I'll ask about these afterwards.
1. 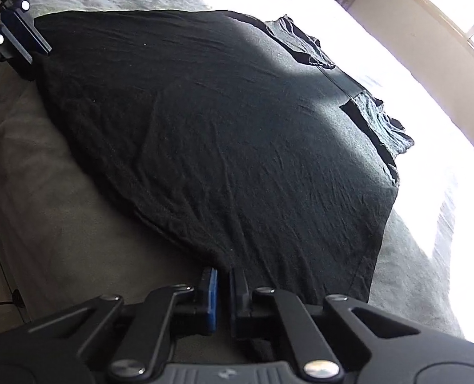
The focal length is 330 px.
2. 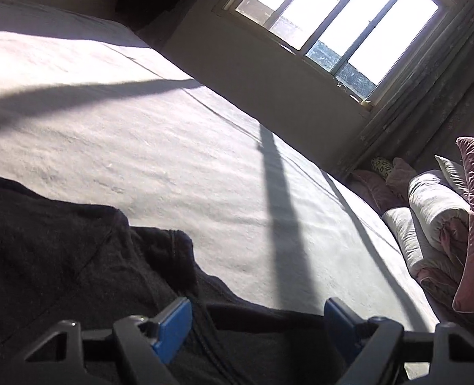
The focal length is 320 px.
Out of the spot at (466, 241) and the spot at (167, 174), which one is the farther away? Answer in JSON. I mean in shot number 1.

{"value": "spot at (466, 241)"}

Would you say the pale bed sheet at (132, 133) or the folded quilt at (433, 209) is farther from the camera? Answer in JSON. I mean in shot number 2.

{"value": "folded quilt"}

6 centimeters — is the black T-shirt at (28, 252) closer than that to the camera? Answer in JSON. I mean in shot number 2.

{"value": false}

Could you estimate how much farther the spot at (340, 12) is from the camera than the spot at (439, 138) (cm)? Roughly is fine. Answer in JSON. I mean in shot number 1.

{"value_cm": 56}

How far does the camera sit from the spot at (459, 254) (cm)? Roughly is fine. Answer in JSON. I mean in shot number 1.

{"value_cm": 41}

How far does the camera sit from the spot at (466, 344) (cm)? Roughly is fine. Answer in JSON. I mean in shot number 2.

{"value_cm": 6}

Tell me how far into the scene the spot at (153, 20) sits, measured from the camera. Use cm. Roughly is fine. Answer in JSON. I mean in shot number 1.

{"value_cm": 32}

